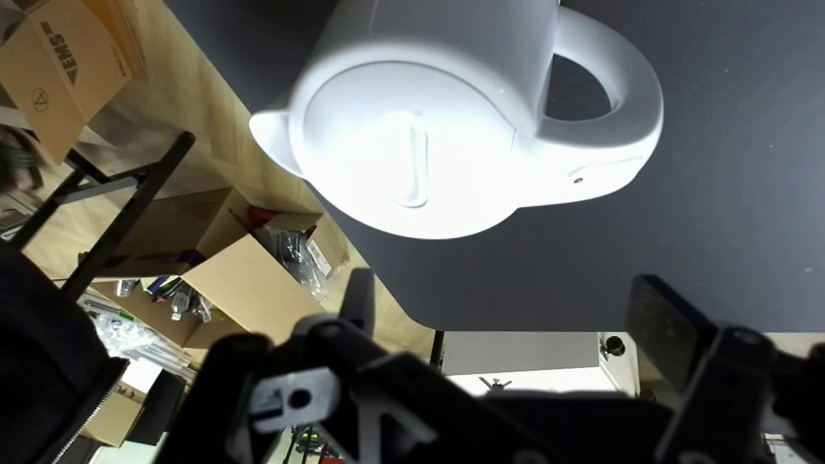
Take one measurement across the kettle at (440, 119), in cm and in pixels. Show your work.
Physical span ≈ 19.5 cm
Opposite edges: (250, 119), (662, 119)
Apparent span = 662 - 250 = 412 px
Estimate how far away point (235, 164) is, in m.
1.744
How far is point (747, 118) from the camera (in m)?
0.364
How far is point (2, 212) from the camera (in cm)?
227.7
